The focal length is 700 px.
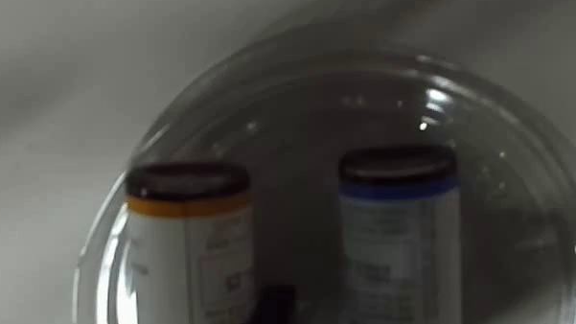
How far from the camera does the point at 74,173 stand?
15.7 cm

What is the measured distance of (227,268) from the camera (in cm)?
13.8

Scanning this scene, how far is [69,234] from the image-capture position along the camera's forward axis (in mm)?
160

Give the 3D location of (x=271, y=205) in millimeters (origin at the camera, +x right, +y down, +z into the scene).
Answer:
(-3, 10, 158)

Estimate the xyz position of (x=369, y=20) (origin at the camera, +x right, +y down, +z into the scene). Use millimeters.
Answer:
(17, -30, 151)

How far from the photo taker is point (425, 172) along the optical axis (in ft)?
0.433

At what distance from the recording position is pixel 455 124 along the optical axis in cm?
15.5

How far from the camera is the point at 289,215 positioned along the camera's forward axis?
15.9 centimetres

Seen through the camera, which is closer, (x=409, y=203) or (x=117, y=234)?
(x=409, y=203)

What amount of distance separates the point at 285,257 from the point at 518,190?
0.183 ft

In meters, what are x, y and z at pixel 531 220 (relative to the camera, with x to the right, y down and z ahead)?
(0.057, 0.014, 0.159)

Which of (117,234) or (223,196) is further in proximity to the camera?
(117,234)

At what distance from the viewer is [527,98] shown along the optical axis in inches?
6.05

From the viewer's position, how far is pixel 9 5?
0.496 ft

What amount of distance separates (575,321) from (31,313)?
12.8cm

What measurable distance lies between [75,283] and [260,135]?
5.4 centimetres

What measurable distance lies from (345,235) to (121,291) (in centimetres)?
5.6

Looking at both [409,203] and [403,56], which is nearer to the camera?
[409,203]

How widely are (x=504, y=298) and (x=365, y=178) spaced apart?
0.056m

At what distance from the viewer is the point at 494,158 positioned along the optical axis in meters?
0.156

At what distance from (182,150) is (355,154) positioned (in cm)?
3.9
